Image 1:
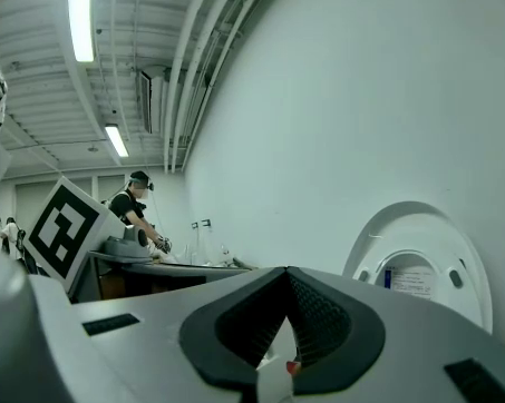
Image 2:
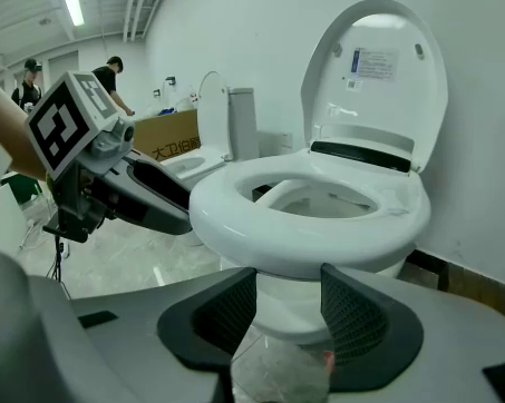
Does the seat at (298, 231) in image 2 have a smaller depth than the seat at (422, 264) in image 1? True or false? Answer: True
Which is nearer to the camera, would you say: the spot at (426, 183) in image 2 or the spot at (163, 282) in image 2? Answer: The spot at (426, 183) in image 2
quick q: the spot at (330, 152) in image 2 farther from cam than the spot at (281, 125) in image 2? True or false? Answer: False
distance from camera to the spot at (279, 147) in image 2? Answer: 3.1 ft
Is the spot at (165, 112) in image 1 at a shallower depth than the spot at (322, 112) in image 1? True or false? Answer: False
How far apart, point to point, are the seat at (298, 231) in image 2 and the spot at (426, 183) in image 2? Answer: 2.1 ft
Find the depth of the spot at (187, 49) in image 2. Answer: 4.4 ft
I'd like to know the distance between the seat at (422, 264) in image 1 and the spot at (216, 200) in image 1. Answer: 6.2 ft
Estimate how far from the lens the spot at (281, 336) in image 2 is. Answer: 0.6 ft
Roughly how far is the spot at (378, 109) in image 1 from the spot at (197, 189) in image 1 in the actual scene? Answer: 9.6 ft
